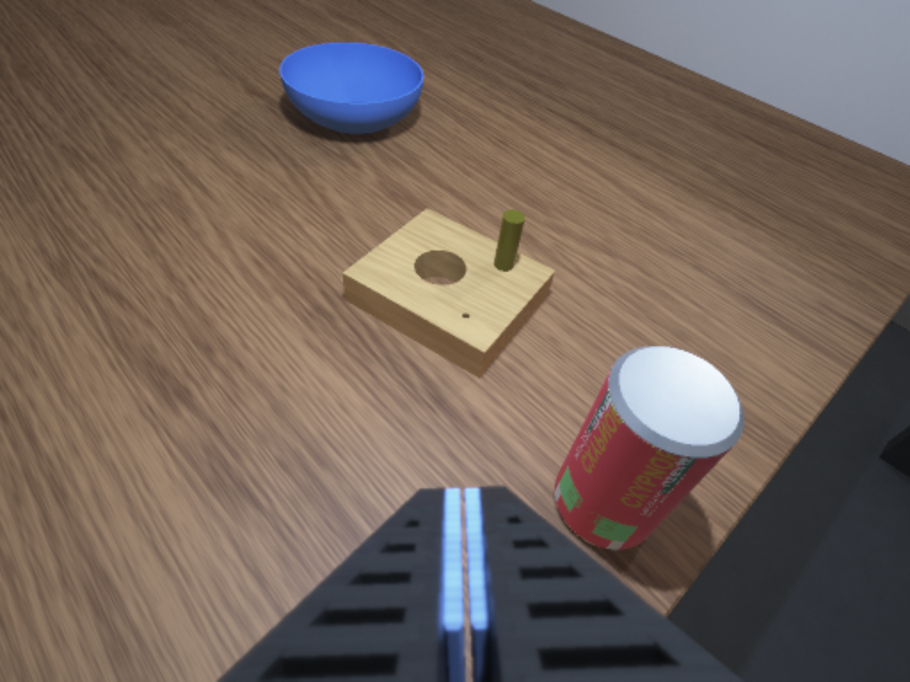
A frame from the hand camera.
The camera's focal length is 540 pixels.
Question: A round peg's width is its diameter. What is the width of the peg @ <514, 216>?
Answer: About 1.7 centimetres

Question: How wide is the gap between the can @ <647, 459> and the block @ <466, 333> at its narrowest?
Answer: About 9.0 centimetres

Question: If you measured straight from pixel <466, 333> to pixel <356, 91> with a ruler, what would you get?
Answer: About 43.4 centimetres

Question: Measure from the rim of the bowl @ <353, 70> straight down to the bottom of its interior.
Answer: About 5.3 centimetres

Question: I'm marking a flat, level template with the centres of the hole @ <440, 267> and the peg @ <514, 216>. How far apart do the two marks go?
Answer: About 5.4 centimetres

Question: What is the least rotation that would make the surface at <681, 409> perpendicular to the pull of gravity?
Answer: About 0 deg

